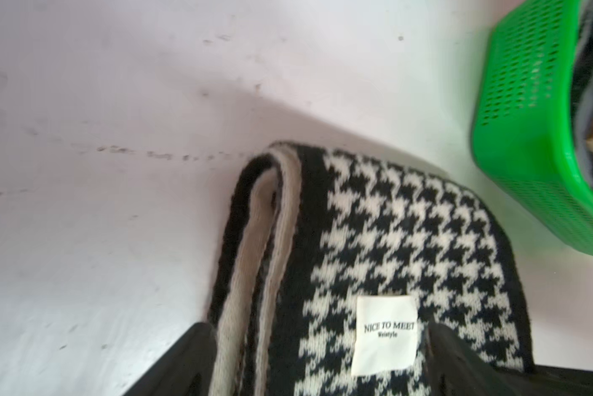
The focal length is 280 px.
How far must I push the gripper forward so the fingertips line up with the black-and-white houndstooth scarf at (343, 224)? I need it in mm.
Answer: about 88 millimeters
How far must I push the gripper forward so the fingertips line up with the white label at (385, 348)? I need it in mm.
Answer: about 60 millimeters
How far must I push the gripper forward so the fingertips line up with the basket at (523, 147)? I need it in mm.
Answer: about 178 millimeters
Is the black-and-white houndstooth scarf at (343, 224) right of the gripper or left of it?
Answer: right
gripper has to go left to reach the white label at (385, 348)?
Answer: no
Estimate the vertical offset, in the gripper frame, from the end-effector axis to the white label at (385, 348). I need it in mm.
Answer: 93 millimeters down
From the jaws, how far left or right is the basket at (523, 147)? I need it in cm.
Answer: 18.6 centimeters right
